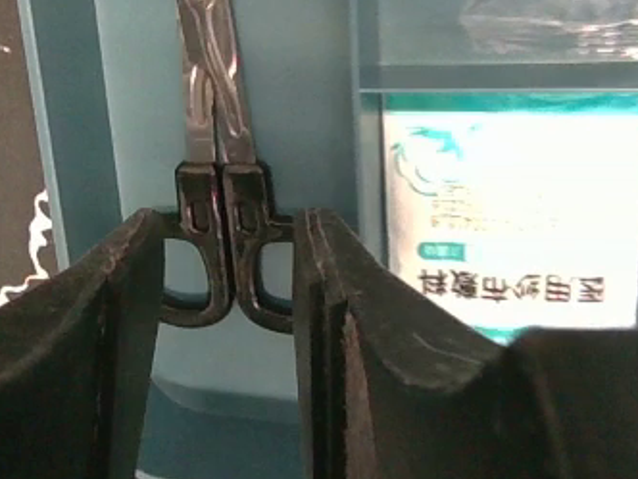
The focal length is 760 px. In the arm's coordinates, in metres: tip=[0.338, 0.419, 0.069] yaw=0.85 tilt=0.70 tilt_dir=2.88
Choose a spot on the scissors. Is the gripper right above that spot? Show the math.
Scissors: pixel (225, 216)
Where the gripper would land: (297, 157)
Error right in the picture ≈ -0.019 m
Error up in the picture ≈ -0.016 m
Picture right, in the arm's axes = (cos(yaw), sin(yaw)) = (cos(0.85), sin(0.85)) = (0.660, 0.751)
Picture up, in the arm's axes = (-sin(yaw), cos(yaw)) = (-0.751, 0.660)
Move = error right × picture right + error up × picture up = -0.019 × (0.660, 0.751) + (-0.016) × (-0.751, 0.660) = (-0.001, -0.025) m
New position = tip + move = (0.338, 0.419) + (-0.001, -0.025) = (0.337, 0.394) m
Distance to move = √((-0.001)² + (-0.025)²) = 0.025 m
Lined up (within 0.02 m)? 0.025 ≥ 0.02, so no
